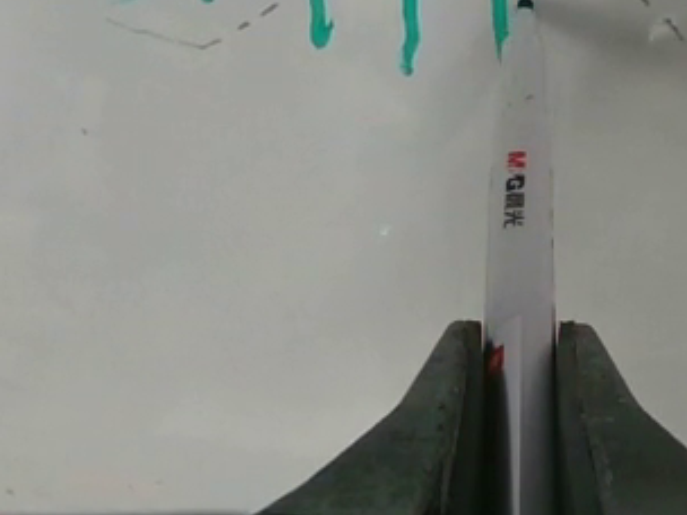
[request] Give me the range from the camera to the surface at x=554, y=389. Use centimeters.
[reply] 11.9 centimeters
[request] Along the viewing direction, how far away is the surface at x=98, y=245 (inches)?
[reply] 10.4 inches
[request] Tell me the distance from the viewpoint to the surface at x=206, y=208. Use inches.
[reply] 9.6 inches
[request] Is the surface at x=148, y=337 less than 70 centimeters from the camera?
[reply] yes
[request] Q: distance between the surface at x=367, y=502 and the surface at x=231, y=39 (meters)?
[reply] 0.144 meters
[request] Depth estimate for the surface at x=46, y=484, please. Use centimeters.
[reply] 34.7 centimeters
